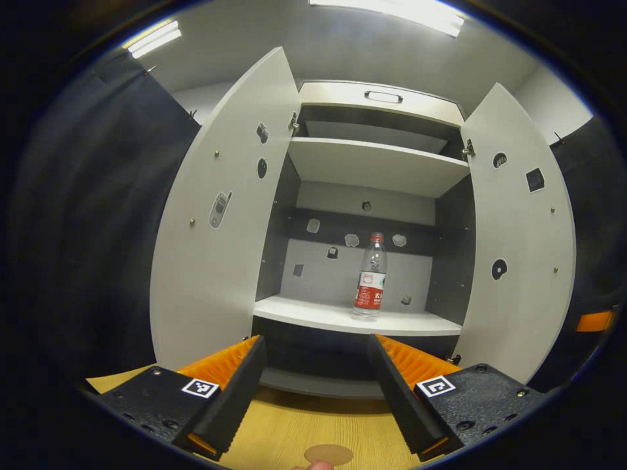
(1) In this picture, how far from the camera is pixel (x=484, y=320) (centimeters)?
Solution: 26.5
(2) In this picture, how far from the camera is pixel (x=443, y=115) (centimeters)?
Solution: 42.6
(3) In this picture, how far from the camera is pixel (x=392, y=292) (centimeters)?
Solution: 62.0
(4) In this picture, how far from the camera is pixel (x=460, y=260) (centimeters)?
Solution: 43.1
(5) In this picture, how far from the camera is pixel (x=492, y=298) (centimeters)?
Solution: 26.2
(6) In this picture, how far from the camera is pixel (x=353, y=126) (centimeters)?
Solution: 57.2
